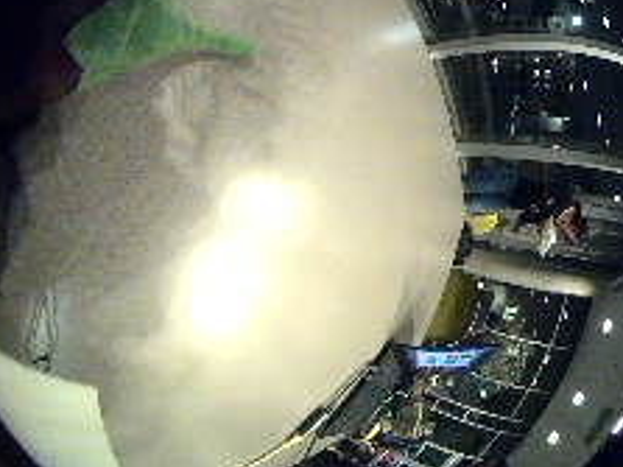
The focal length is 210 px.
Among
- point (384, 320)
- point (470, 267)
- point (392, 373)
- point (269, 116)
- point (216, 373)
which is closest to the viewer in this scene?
point (269, 116)

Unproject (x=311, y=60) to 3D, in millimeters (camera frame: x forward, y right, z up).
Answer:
(137, 0, 142)

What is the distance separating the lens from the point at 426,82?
0.985 feet

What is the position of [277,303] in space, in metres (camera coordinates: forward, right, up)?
(0.182, -0.029, -0.062)

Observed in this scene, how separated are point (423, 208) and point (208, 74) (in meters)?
0.415

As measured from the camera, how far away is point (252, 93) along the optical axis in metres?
0.116

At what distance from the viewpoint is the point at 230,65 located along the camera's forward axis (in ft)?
0.327

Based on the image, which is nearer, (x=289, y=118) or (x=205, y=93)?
(x=205, y=93)

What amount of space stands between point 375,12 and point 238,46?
0.731 feet

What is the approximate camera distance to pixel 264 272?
0.163 metres

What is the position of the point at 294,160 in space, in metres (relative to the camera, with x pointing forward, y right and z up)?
(0.156, -0.013, 0.056)

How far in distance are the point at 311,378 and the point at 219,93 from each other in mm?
325

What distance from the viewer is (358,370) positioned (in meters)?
0.371

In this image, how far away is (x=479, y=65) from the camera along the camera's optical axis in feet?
5.011

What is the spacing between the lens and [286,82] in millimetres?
129

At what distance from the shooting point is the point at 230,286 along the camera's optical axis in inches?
5.74

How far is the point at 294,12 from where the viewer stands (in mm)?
110

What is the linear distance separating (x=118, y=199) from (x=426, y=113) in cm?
44.4

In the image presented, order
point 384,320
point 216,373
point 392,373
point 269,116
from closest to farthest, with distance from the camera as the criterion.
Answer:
1. point 269,116
2. point 216,373
3. point 384,320
4. point 392,373

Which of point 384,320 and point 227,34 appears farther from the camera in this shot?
point 384,320

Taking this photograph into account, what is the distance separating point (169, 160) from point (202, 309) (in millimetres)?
99

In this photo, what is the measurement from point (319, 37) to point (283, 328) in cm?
27.0

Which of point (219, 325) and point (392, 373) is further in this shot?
point (392, 373)
